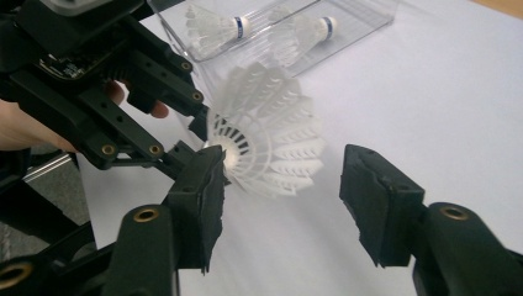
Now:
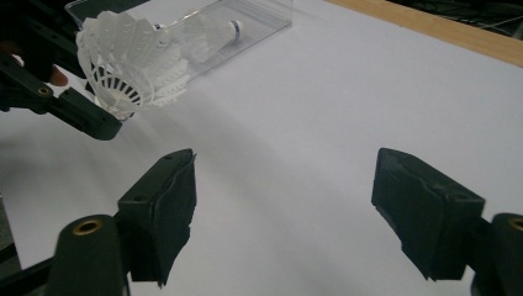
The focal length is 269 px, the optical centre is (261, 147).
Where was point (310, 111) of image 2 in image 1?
[418, 145]
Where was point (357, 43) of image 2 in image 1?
[483, 53]
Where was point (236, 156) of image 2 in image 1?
[326, 193]
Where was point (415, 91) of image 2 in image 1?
out of view
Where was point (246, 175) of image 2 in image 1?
[338, 222]
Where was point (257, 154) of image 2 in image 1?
hidden
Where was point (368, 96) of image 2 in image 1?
[499, 133]
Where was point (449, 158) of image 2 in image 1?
out of view
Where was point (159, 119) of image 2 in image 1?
hidden
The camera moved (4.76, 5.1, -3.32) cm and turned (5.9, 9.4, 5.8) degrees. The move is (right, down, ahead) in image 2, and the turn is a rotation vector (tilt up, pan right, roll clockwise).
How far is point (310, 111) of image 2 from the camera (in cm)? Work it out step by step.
In image 1: (418, 145)
Lens distortion: small
Without the rotation = (418, 145) rotated by (-5.9, -9.4, -5.8) degrees = (364, 159)
Disparity in x = 364 − 310 = 54 px
Pixels from centre = 364 − 261 = 103 px
Depth = (focal length × move right − pixels from centre × move ahead) ÷ disparity = (269 × 4.76 − 103 × (-3.32)) ÷ 54 = (1280.44 − (-341.96)) ÷ 54 = 1622.4 ÷ 54 = 30.0 cm
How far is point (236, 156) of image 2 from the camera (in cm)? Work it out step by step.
In image 1: (326, 193)
Lens distortion: small
Without the rotation = (326, 193) rotated by (-5.9, -9.4, -5.8) degrees = (287, 216)
Disparity in y = 216 − 156 = 60 px
Pixels from centre = 216 − 147 = 69 px
Depth = (focal length × move down − pixels from centre × move ahead) ÷ disparity = (269 × 5.1 − 69 × (-3.32)) ÷ 60 = (1371.9 − (-229.08)) ÷ 60 = 1600.98 ÷ 60 = 26.7 cm
